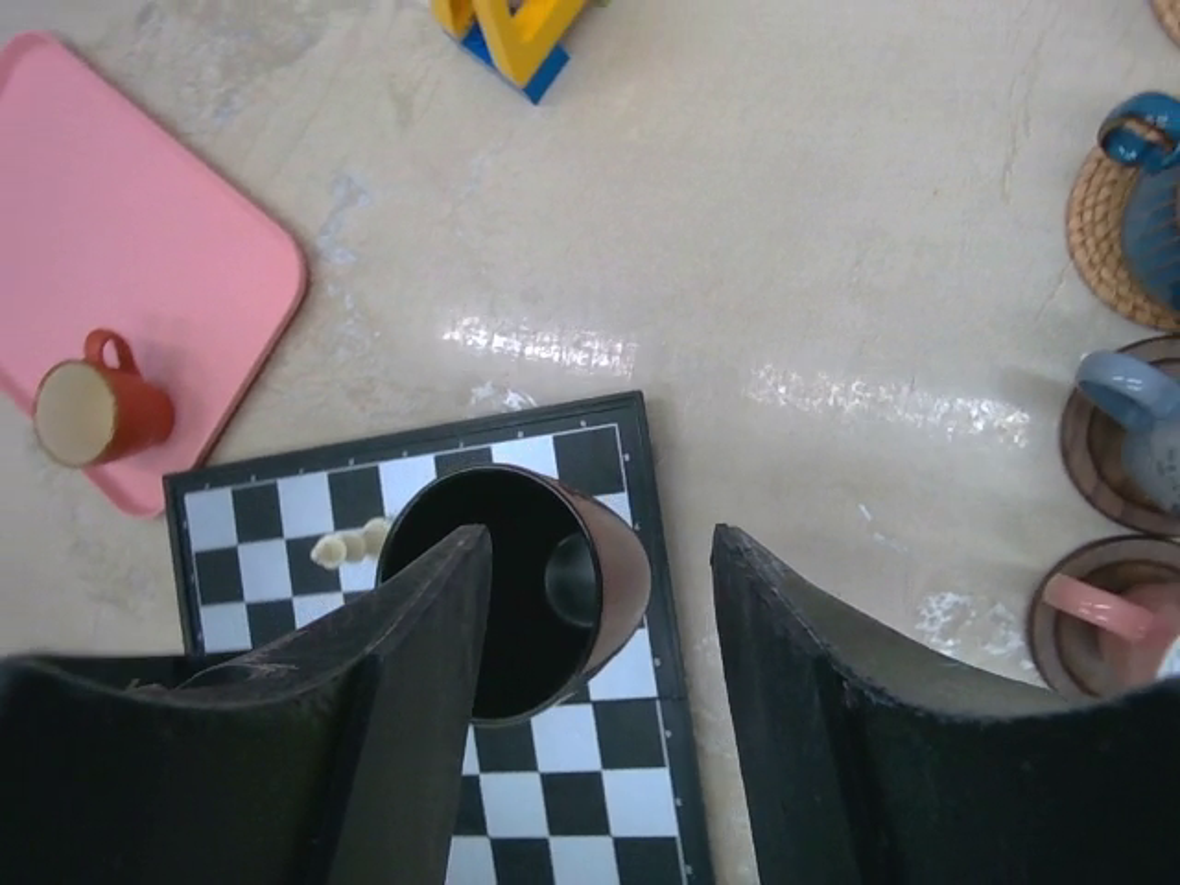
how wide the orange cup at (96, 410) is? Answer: Maybe 6.9 centimeters.
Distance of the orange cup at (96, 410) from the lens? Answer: The depth is 42.5 centimeters.
